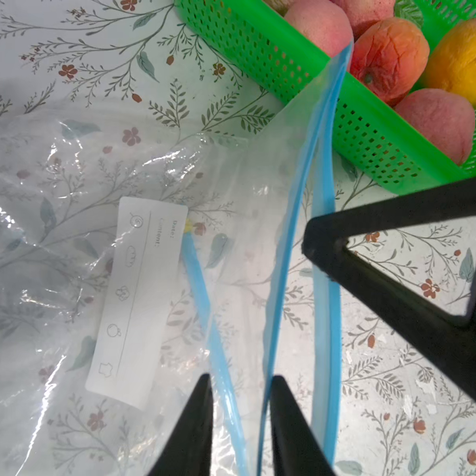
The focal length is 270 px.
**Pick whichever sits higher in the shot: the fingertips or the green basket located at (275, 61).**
The green basket located at (275, 61)

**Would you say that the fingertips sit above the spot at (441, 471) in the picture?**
Yes

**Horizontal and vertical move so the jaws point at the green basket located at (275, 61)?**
Right: 26 millimeters and up: 109 millimeters

